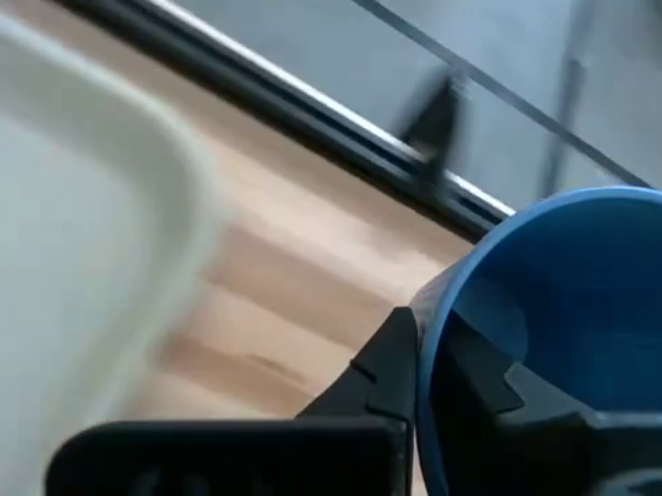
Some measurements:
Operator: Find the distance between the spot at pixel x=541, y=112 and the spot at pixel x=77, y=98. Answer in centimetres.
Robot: 177.2 centimetres.
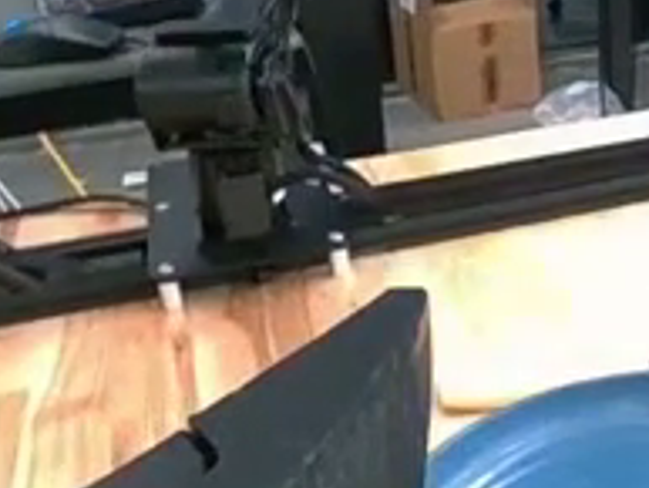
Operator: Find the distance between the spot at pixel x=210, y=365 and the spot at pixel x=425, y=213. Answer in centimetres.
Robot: 20.2 centimetres.
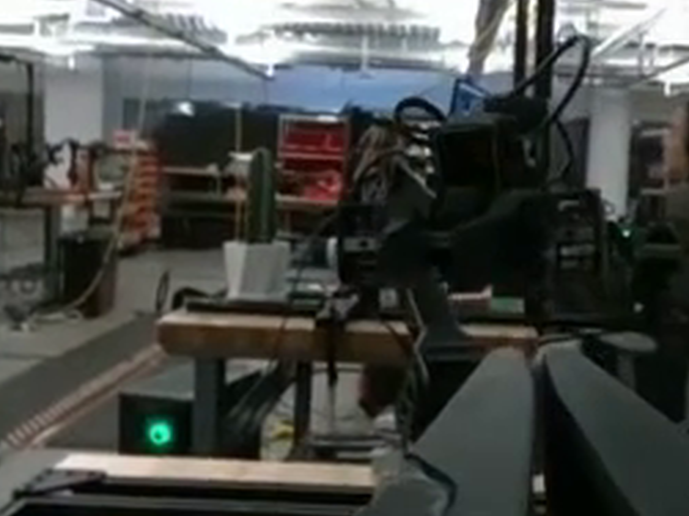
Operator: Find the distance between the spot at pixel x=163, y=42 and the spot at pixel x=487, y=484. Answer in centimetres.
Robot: 591.1 centimetres.
